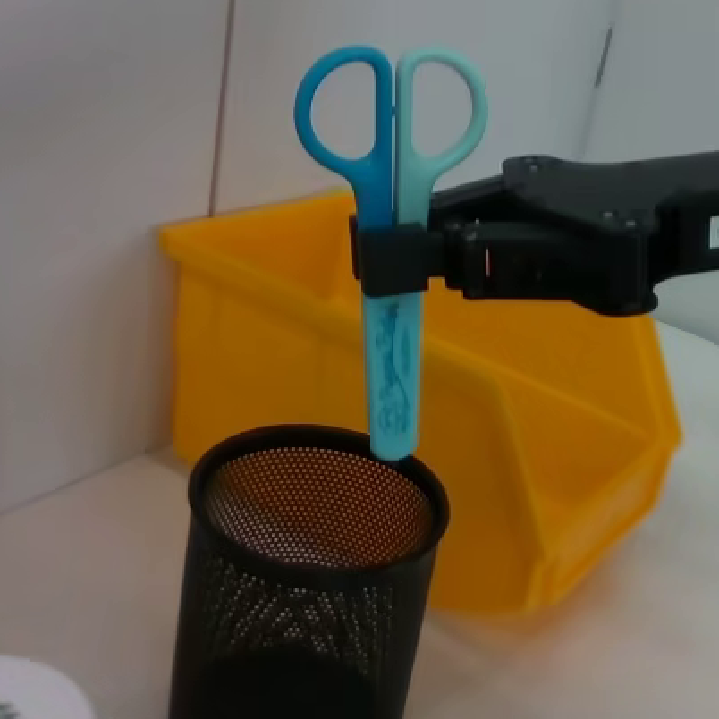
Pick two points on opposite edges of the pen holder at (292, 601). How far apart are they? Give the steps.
Physical size ≈ 7.5 cm
Edge pixels: (186, 567), (428, 588)
Apparent size = √((428 - 186)² + (588 - 567)²) = 243 px
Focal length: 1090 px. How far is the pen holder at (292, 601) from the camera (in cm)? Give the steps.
Distance = focal length · physical size / apparent size = 1090 · 7.5 / 243 = 33.6 cm
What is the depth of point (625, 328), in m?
0.52
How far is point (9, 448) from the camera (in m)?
0.46
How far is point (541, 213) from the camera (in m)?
0.28
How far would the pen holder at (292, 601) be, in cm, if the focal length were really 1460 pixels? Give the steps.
Distance = focal length · physical size / apparent size = 1460 · 7.5 / 243 = 45.1 cm
